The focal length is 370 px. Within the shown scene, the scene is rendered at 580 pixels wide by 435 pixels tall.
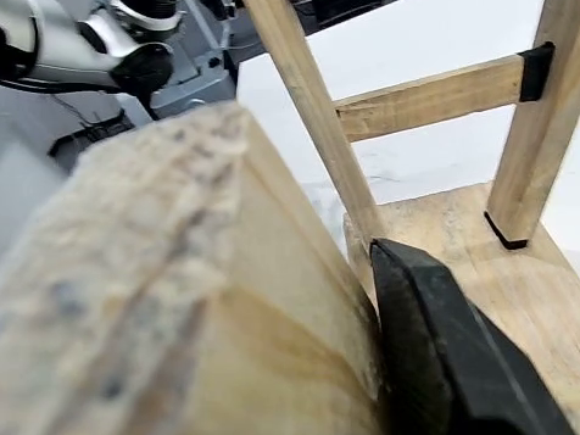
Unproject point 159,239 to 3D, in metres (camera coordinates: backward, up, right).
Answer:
(-0.056, -0.003, -0.019)

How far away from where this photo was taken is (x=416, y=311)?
6.4 cm

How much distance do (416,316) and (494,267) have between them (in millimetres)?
221

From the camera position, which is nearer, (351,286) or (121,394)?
(121,394)

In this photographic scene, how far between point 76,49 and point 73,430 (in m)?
0.414

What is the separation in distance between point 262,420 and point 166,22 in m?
0.418

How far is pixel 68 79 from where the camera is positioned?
1.234ft

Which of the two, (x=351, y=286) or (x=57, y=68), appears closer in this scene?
(x=351, y=286)

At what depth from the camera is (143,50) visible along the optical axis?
395mm

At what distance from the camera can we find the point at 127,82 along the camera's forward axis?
0.407 metres

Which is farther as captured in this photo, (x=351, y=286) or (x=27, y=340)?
(x=351, y=286)

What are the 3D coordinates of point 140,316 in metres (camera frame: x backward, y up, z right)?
(-0.050, -0.013, -0.020)

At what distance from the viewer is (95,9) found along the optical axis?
14.99 inches

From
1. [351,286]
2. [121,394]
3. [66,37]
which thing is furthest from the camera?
[66,37]

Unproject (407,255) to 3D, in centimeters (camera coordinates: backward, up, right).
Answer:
(-7.6, -0.8, 2.5)

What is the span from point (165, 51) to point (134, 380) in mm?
429

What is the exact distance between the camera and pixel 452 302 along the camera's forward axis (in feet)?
0.204

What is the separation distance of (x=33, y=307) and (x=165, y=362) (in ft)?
0.076

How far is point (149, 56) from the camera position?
1.319 ft

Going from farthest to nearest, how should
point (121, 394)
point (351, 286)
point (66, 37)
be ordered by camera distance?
point (66, 37), point (351, 286), point (121, 394)

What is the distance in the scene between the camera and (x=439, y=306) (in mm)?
62

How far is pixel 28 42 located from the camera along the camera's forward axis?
1.112 feet
